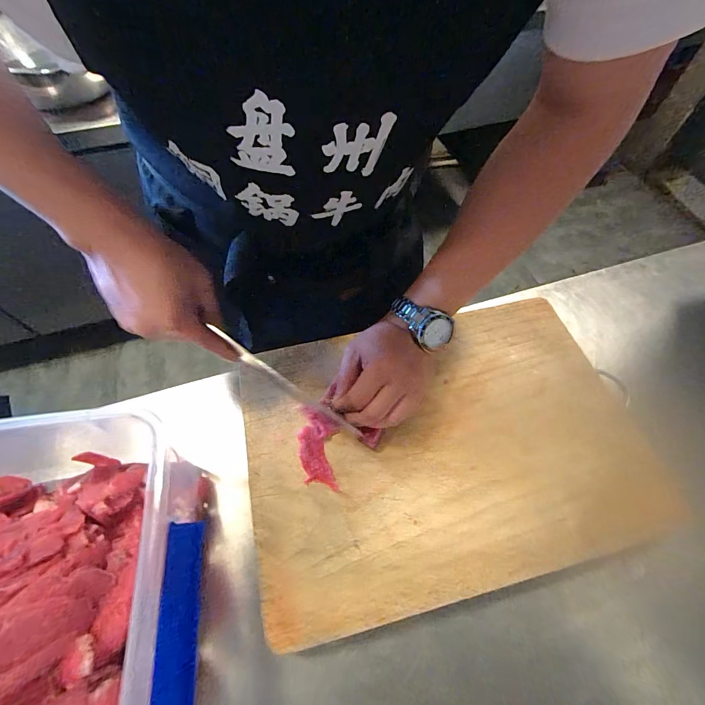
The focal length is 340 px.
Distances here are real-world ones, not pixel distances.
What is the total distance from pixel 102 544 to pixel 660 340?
66.7cm

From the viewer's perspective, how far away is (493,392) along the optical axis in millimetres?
400

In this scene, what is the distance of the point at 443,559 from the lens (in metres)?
0.312

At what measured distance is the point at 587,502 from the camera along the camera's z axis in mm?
337

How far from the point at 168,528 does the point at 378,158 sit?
1.013 feet

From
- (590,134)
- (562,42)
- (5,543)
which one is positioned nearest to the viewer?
(562,42)

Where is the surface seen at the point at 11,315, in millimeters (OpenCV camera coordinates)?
(-1105, -120, 1108)

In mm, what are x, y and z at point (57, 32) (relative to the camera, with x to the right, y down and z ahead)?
(-160, -173, 185)

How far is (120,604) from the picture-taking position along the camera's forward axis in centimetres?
27.1

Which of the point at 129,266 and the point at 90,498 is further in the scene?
the point at 90,498

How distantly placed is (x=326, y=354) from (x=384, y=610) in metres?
0.254

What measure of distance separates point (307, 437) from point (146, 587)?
0.177 metres

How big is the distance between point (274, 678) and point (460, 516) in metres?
0.221

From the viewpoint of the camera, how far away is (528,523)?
1.077 ft

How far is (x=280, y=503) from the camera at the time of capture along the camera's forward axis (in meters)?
0.333

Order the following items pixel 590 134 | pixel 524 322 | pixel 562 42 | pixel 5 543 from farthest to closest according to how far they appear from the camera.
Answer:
1. pixel 524 322
2. pixel 5 543
3. pixel 590 134
4. pixel 562 42

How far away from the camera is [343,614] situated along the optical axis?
29.1 centimetres

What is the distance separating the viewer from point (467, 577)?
304 mm

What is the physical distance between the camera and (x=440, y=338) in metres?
0.358

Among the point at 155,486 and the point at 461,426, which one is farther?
the point at 461,426

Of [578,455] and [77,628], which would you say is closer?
[77,628]

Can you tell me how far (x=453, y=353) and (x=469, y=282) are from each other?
0.107 metres

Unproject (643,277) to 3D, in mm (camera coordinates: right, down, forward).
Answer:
(427, -110, 505)
